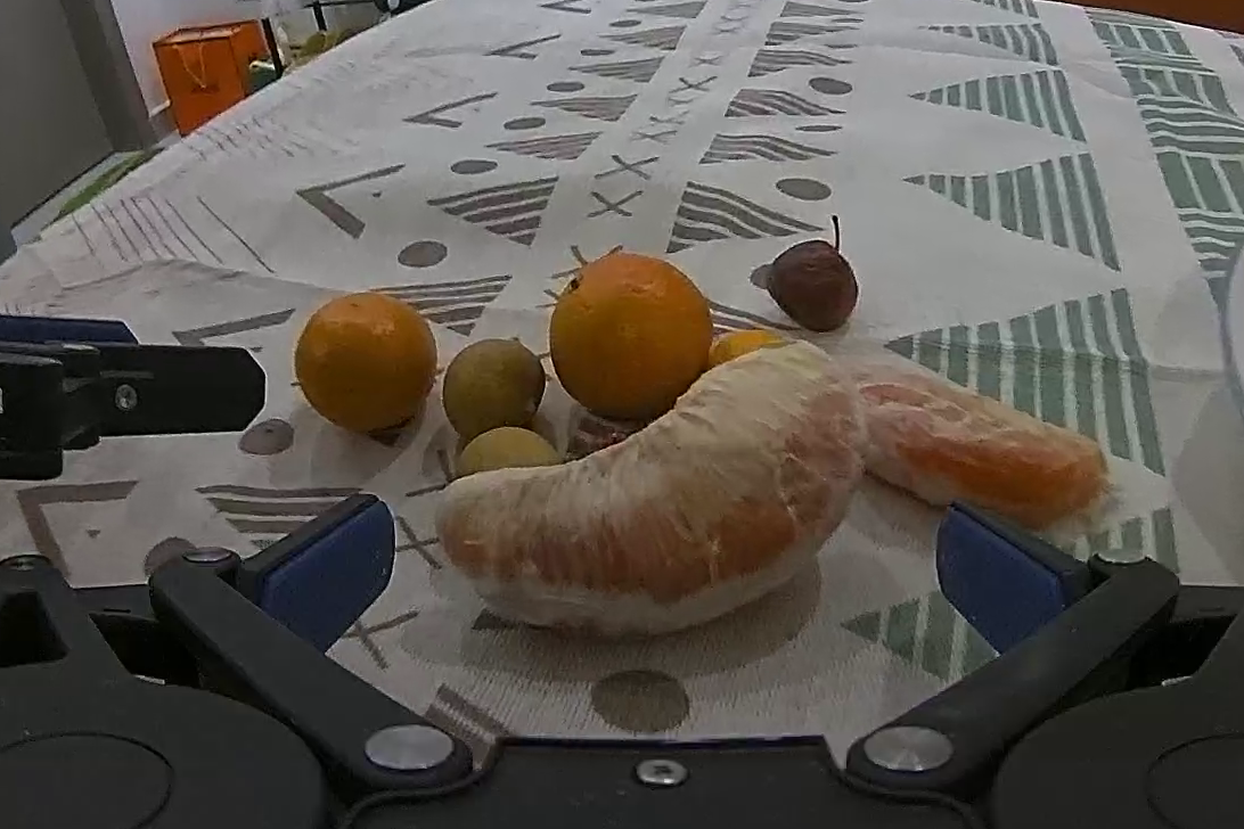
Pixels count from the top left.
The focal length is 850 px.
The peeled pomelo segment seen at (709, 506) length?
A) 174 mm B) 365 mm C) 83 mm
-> C)
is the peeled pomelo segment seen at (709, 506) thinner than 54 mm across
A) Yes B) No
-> A)
